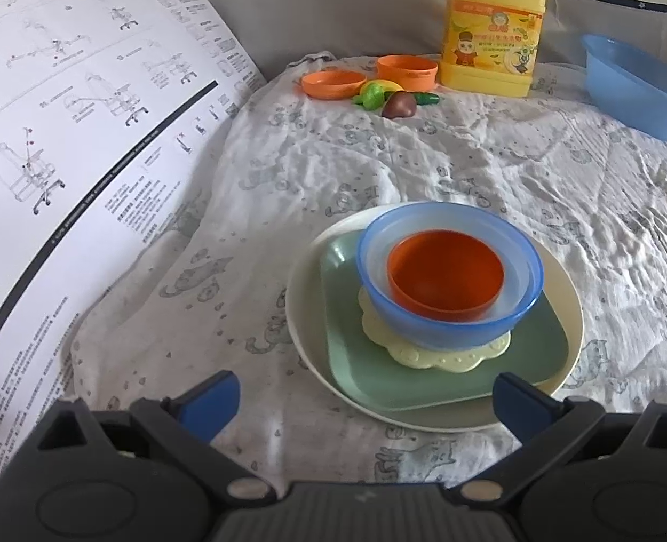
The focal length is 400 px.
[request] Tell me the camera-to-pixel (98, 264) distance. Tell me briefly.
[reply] 11.7 in or so.
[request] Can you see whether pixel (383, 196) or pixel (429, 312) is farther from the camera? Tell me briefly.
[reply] I think pixel (383, 196).
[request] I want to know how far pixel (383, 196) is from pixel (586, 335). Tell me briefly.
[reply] ~7.9 in
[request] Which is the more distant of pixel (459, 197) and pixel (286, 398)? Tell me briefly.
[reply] Pixel (459, 197), it's more distant.
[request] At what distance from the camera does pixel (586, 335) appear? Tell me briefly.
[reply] 8.9 in, roughly.
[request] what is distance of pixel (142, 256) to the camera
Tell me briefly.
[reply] I'd estimate 12.9 in.
